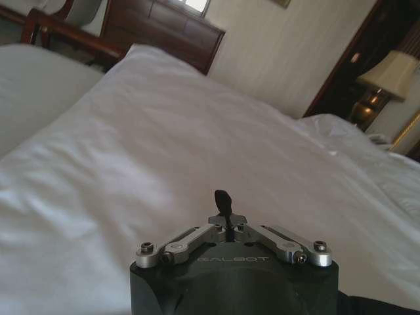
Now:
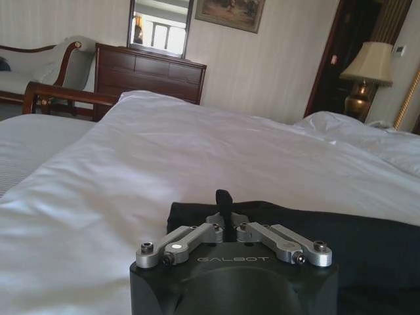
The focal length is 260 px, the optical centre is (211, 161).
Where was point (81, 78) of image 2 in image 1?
[89, 11]
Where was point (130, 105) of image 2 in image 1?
[140, 67]
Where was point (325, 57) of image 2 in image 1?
[346, 53]
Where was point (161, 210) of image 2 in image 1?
[158, 225]
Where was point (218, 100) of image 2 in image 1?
[228, 70]
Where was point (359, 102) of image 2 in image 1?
[367, 110]
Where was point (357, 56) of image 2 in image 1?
[380, 63]
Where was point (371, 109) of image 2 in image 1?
[375, 120]
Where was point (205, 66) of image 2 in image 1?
[223, 32]
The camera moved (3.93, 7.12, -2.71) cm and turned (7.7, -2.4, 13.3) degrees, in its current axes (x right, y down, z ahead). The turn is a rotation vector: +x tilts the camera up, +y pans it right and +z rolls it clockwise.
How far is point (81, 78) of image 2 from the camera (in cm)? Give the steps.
In image 1: (89, 11)
Lens distortion: small
Without the rotation = (89, 11) rotated by (-7.7, 2.4, -13.3) degrees = (84, 84)
Disparity in y = 84 − 78 = 6 px, too small to triangulate
Depth by eye ≈ 274.9 cm
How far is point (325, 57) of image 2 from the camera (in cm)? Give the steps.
In image 1: (346, 53)
Lens distortion: small
Without the rotation = (346, 53) rotated by (-7.7, 2.4, -13.3) degrees = (329, 62)
Disparity in y = 62 − 57 = 5 px, too small to triangulate
Depth by eye ≈ 336.9 cm
